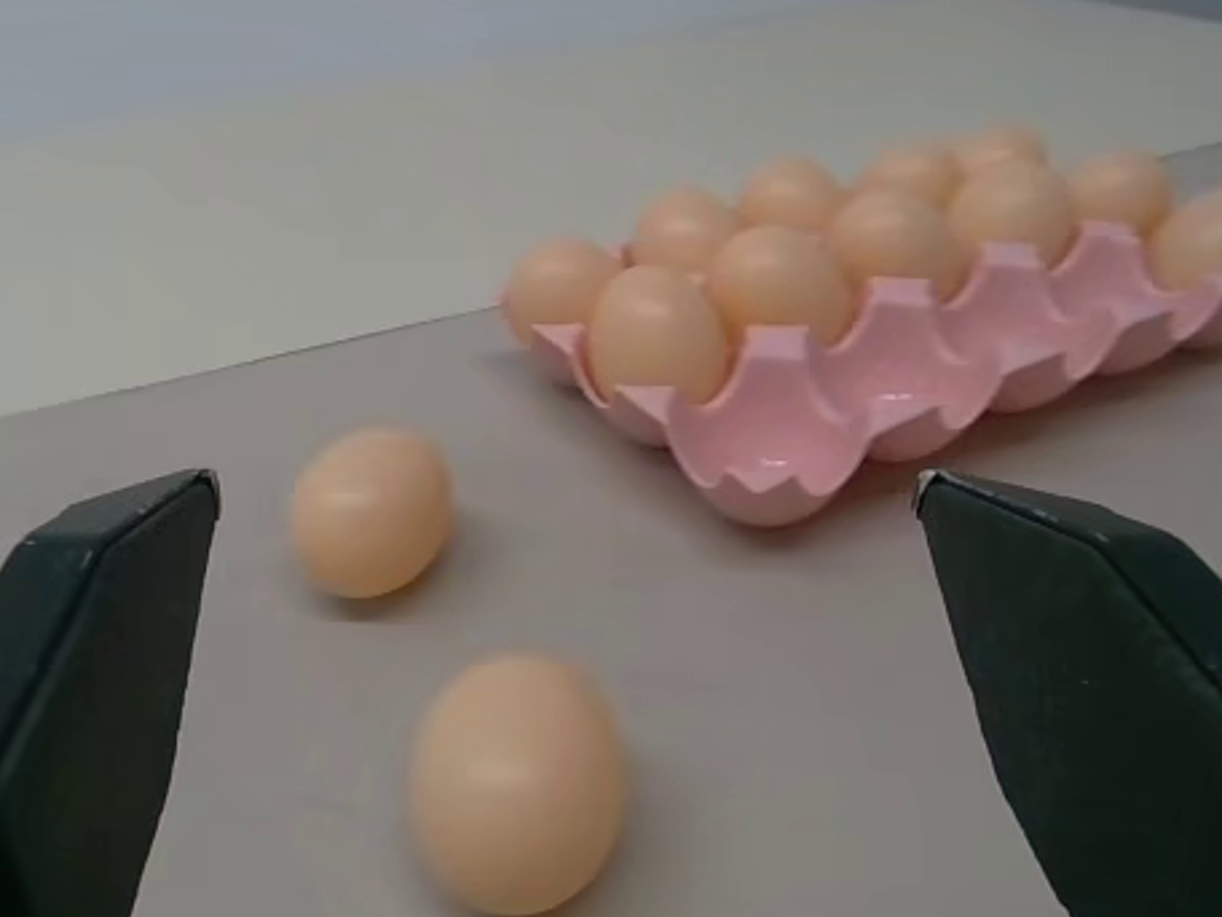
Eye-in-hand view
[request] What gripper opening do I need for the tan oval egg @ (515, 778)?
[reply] 1.5 inches.
